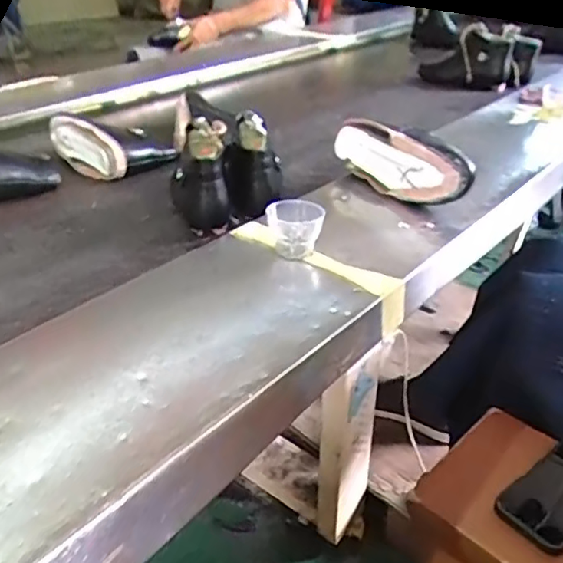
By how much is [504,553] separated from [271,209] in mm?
436

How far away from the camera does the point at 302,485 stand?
108.8cm

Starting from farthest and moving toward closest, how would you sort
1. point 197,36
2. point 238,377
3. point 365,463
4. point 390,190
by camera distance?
point 197,36
point 365,463
point 390,190
point 238,377

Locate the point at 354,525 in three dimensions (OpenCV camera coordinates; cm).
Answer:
(13.6, 45.1, 109.4)

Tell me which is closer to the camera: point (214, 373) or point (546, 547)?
point (214, 373)

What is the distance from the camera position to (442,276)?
668 mm

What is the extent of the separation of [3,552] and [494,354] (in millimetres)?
626

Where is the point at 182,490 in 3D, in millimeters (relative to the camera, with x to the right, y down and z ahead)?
(-72, 151, 426)

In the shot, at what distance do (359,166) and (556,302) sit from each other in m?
0.32

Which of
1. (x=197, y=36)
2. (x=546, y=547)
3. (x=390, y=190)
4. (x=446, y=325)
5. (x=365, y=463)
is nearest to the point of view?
(x=546, y=547)

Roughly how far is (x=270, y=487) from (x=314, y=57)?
1.41m

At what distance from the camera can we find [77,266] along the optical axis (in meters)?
0.73

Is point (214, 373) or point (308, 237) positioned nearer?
point (214, 373)

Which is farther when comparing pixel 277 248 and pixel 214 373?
pixel 277 248

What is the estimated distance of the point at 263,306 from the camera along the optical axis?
594mm

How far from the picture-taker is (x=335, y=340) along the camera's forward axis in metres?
0.54

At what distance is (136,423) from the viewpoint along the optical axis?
464 mm

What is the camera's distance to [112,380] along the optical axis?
503 millimetres

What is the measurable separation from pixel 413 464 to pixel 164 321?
27.77 inches

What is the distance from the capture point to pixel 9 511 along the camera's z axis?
15.45 inches

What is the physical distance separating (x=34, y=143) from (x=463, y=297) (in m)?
1.11

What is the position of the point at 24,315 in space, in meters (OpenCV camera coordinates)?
(-0.280, 0.037, 0.642)

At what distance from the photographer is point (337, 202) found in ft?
2.80
